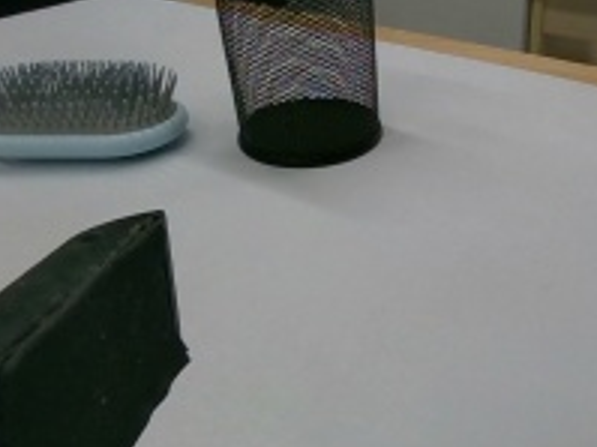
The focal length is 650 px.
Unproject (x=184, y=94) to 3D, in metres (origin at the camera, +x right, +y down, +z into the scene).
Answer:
(-0.074, -0.088, 0.458)

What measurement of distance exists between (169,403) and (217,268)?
2.87 inches

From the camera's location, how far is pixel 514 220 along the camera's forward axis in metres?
0.288

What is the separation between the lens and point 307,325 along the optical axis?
245 mm

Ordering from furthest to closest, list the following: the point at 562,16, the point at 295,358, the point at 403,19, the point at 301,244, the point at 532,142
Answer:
the point at 403,19 > the point at 562,16 > the point at 532,142 > the point at 301,244 > the point at 295,358

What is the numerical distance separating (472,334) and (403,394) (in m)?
0.037

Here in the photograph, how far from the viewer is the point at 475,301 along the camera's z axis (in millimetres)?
245

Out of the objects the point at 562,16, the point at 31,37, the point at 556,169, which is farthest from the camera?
the point at 562,16

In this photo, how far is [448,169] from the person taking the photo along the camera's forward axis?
335mm

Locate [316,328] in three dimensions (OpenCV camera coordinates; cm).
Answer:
(0.8, 3.8, 24.3)

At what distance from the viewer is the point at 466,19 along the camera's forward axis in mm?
1556

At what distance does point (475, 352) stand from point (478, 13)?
1471mm

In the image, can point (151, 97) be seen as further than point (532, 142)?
Yes

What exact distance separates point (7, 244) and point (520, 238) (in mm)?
227

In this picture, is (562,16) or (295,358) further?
(562,16)

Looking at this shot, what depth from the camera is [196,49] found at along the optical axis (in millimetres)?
544

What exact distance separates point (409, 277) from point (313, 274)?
39 mm

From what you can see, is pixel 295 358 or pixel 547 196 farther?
pixel 547 196

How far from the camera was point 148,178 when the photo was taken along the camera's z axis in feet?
1.179

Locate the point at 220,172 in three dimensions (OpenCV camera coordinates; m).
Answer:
(-0.039, -0.027, 0.356)

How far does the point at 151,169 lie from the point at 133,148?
0.019 meters

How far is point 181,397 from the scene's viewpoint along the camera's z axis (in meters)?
0.223

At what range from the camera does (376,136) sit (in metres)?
0.366
